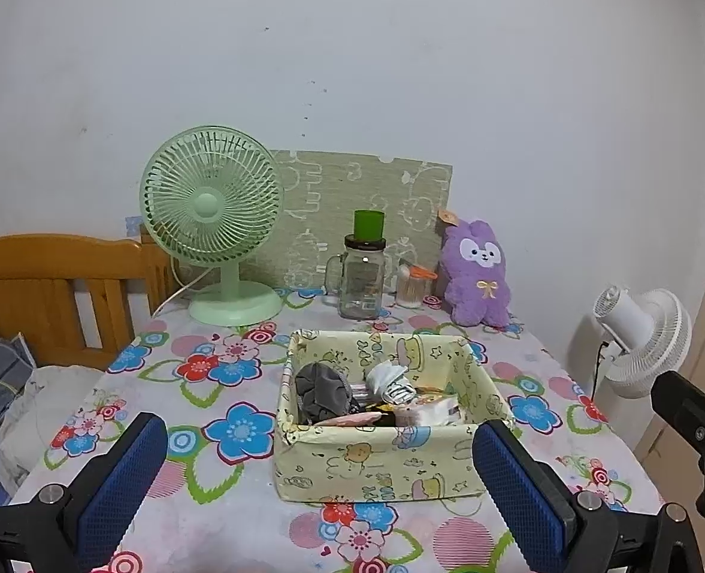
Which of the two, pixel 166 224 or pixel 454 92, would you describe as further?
pixel 454 92

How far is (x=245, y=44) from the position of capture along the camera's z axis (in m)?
0.582

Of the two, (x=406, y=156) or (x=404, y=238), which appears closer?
(x=406, y=156)

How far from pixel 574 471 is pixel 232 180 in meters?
0.561

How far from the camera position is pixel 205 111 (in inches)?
24.47

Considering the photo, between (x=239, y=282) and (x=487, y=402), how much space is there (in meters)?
0.534

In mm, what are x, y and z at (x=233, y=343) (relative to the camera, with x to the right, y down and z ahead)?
(-178, 85, 530)

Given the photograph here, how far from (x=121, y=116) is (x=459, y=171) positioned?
0.709 meters

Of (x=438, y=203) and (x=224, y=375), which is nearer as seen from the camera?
(x=224, y=375)

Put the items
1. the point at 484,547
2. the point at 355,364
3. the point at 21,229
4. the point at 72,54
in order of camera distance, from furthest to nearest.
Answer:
the point at 21,229
the point at 72,54
the point at 355,364
the point at 484,547

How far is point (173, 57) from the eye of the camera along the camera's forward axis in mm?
570

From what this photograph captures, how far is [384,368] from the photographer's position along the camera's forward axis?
0.350 meters

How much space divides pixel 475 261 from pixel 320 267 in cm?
30.9

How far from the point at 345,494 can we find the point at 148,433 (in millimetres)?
237

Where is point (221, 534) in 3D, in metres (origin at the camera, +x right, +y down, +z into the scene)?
(-0.104, 0.203, 0.238)

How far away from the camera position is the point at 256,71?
0.606 m

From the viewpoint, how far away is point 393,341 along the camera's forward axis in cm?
39.3

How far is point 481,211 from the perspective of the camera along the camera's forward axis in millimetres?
744

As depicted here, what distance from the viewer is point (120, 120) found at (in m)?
0.599

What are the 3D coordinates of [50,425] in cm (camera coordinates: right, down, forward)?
(-45.6, 20.5, 39.0)

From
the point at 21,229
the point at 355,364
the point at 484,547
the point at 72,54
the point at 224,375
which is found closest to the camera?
the point at 484,547

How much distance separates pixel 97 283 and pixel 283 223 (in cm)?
44.8

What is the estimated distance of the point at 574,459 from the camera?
34.1 centimetres
